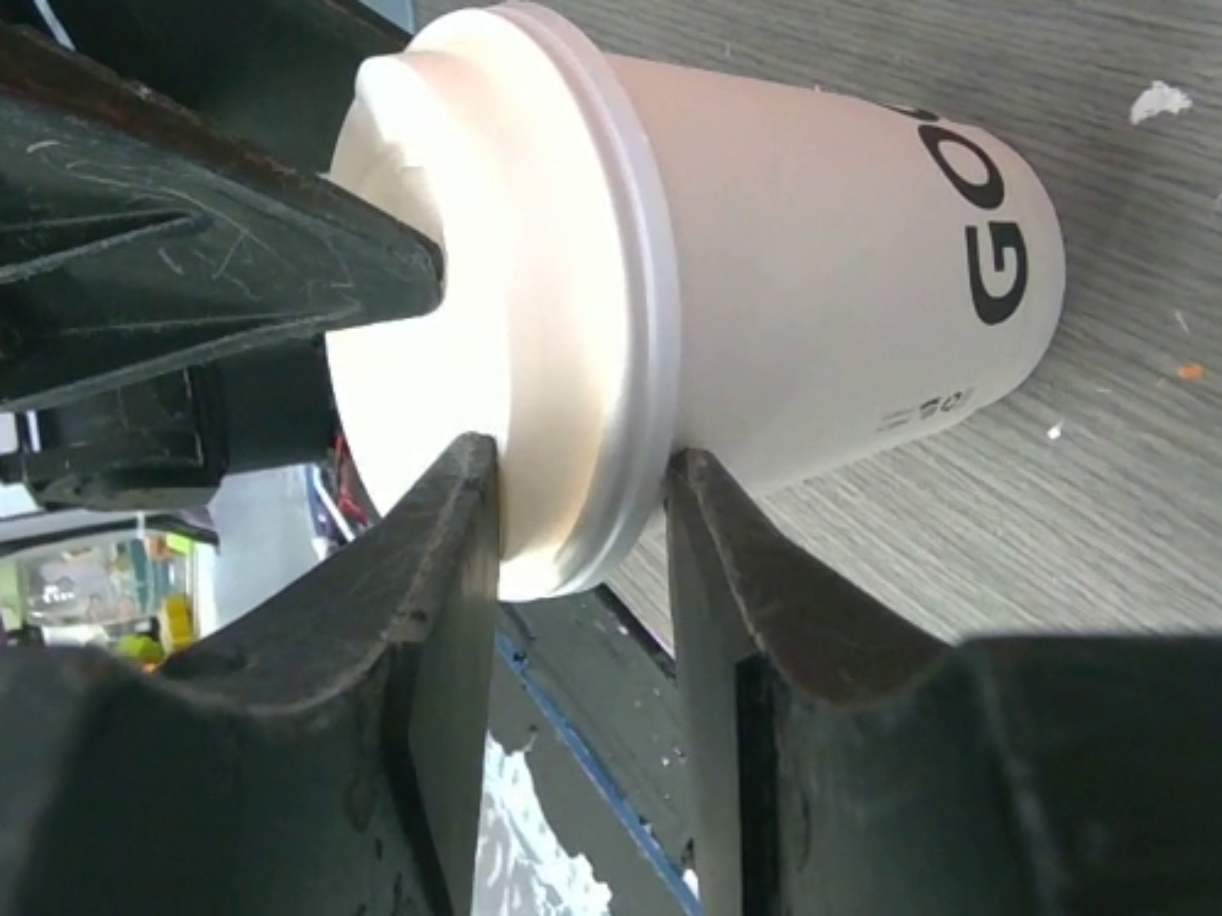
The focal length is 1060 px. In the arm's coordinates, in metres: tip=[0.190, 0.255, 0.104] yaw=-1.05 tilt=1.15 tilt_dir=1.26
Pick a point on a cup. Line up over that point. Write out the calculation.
Cup: pixel (755, 255)
Where the gripper would land: (925, 413)
Offset right in the image ≈ 0.016 m (measured parallel to the ground, though from here the point appears left of the landing spot)
Offset up in the image ≈ 0.030 m
Image right, in the arm's axes = (cos(yaw), sin(yaw)) = (cos(-1.05), sin(-1.05)) = (0.498, -0.867)
Image up, in the arm's axes = (-sin(yaw), cos(yaw)) = (0.867, 0.498)
Move = offset right · image right + offset up · image up = 0.016 · (0.498, -0.867) + 0.030 · (0.867, 0.498) = (0.034, 0.001) m
Target = tip + move = (0.190, 0.255) + (0.034, 0.001) = (0.224, 0.256) m
Length of the move = √(0.034² + 0.001²) = 0.034 m
Lined up already (within 0.02 m)? 0.034 ≥ 0.02, so no
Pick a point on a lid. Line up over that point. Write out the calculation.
Lid: pixel (495, 150)
Where the gripper would land: (925, 413)
Offset right in the image ≈ 0.003 m
Offset up in the image ≈ 0.044 m
Image right, in the arm's axes = (cos(yaw), sin(yaw)) = (cos(-1.05), sin(-1.05)) = (0.498, -0.867)
Image up, in the arm's axes = (-sin(yaw), cos(yaw)) = (0.867, 0.498)
Move = offset right · image right + offset up · image up = 0.003 · (0.498, -0.867) + 0.044 · (0.867, 0.498) = (0.040, 0.019) m
Target = tip + move = (0.190, 0.255) + (0.040, 0.019) = (0.230, 0.274) m
Length of the move = √(0.040² + 0.019²) = 0.044 m
Lined up already (within 0.02 m)? 0.044 ≥ 0.02, so no
